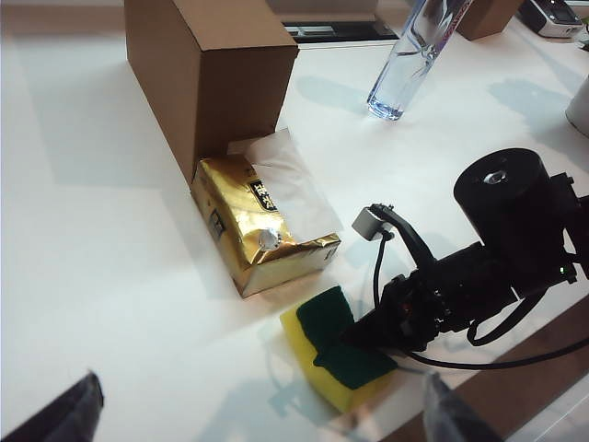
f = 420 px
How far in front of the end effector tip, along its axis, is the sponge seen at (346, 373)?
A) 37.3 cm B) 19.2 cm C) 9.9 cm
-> B) 19.2 cm
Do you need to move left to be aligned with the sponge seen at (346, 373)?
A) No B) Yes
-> A) No
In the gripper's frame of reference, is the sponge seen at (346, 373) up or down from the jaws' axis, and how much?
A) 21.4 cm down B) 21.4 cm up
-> A) 21.4 cm down
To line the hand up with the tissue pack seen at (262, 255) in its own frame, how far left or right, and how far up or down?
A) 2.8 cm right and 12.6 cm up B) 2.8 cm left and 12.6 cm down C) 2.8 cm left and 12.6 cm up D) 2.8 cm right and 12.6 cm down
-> B) 2.8 cm left and 12.6 cm down
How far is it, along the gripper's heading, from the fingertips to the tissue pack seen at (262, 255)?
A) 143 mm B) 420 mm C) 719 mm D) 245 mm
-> D) 245 mm
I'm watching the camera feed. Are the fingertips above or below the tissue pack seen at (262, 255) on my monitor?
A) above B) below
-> B) below
